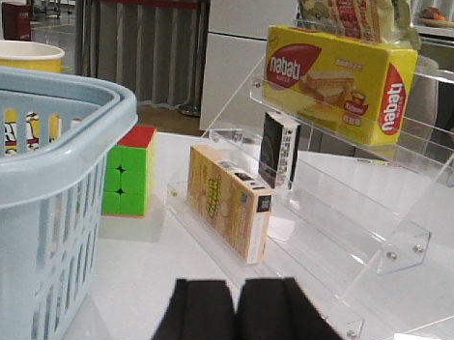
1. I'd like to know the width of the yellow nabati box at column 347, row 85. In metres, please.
0.091 metres.
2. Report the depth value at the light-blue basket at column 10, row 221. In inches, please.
9.0 inches.
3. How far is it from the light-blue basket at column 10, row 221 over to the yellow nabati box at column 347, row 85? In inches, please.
13.8 inches.
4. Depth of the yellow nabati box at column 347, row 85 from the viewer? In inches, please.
18.6 inches.
